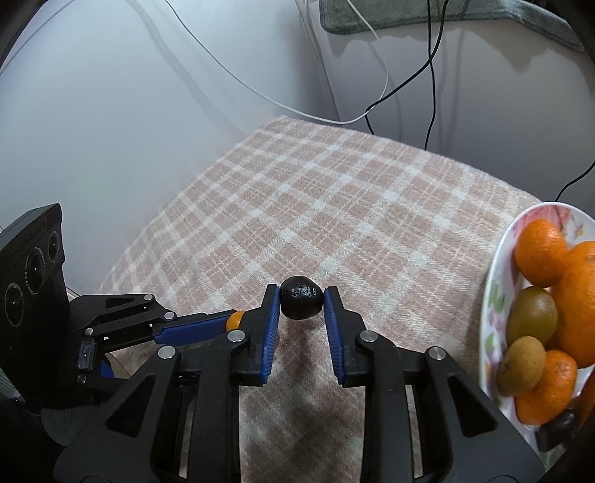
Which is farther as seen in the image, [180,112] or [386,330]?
[180,112]

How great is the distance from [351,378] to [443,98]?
14.87 inches

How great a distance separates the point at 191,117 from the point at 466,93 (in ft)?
1.315

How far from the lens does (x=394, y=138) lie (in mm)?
390

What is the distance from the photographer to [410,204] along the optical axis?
0.543 ft

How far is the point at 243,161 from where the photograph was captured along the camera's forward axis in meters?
0.292

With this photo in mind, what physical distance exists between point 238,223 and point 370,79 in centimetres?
34.0

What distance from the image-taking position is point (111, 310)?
110mm

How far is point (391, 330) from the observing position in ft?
0.391

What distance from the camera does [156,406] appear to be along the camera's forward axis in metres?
0.040

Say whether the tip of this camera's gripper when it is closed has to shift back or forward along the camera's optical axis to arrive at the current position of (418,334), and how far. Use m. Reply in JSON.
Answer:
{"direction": "back", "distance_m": 0.018}

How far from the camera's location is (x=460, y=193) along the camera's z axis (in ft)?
0.511

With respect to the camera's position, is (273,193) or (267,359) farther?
(273,193)

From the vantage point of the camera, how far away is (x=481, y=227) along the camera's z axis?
0.434 ft

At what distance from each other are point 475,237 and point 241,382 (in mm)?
169

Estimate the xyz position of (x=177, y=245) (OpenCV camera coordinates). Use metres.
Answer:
(-0.134, 0.010, 0.227)

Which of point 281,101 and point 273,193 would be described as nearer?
point 273,193

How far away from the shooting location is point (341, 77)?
361 millimetres

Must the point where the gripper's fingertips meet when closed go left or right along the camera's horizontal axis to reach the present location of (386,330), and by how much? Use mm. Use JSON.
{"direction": "right", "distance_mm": 51}

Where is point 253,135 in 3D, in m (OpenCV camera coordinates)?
(-0.071, -0.156, 0.330)

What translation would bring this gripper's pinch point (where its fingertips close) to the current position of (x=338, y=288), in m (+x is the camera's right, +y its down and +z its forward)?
(0.025, -0.002, 0.017)

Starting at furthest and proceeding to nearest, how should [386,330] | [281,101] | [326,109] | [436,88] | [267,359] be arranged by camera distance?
1. [326,109]
2. [281,101]
3. [436,88]
4. [386,330]
5. [267,359]

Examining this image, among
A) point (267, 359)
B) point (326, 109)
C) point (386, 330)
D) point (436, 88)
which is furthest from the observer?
point (326, 109)

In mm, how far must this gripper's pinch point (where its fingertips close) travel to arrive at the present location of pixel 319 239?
59

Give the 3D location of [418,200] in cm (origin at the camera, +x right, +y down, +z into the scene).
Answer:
(9.6, -2.8, 16.6)

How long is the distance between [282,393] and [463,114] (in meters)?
0.401

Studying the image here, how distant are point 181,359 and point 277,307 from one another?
50 mm
